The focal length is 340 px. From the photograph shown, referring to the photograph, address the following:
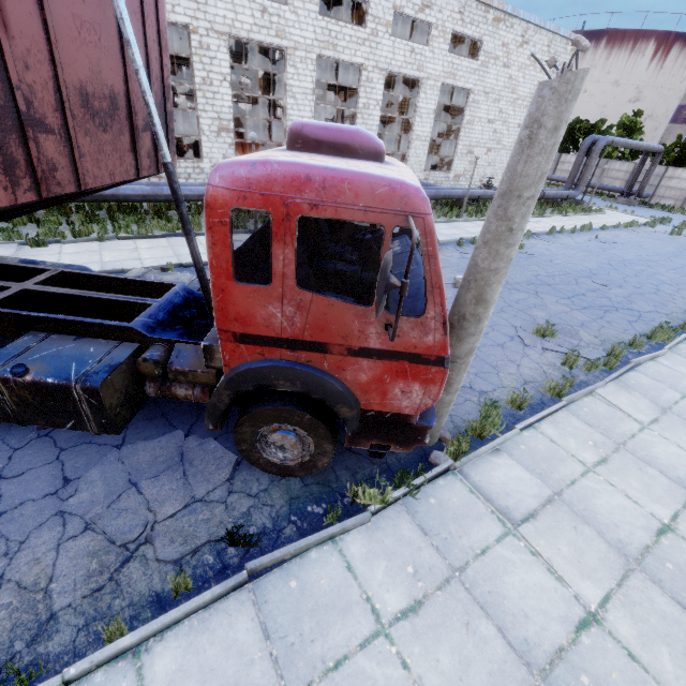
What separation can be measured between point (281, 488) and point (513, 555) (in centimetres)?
291

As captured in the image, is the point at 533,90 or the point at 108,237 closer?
the point at 108,237

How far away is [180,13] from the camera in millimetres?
14305

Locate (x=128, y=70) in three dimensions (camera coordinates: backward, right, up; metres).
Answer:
(-3.87, -2.42, 3.08)

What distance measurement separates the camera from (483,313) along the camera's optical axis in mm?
4227

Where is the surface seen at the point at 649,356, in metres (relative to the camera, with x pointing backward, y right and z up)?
(-8.17, 7.29, -0.32)

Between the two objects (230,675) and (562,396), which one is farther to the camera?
(562,396)

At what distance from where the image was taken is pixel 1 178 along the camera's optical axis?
8.93ft

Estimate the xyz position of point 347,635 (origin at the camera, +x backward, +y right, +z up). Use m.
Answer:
(-3.25, 0.05, -2.77)

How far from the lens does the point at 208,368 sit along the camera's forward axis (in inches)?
148

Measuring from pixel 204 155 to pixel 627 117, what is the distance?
48517mm

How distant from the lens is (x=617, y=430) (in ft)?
19.9

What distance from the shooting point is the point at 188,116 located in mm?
46031

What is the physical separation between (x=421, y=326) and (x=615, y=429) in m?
5.35

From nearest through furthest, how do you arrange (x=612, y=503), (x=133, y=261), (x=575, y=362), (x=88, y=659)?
(x=88, y=659), (x=612, y=503), (x=575, y=362), (x=133, y=261)

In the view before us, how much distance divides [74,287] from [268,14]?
17.6m

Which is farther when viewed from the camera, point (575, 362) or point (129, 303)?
point (575, 362)

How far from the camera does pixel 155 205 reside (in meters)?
14.1

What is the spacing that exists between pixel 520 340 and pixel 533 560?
563 centimetres

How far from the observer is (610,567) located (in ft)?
13.2

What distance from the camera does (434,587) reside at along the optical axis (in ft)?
12.0

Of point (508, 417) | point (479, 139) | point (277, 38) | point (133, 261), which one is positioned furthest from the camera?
point (479, 139)

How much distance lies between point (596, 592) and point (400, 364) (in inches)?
134
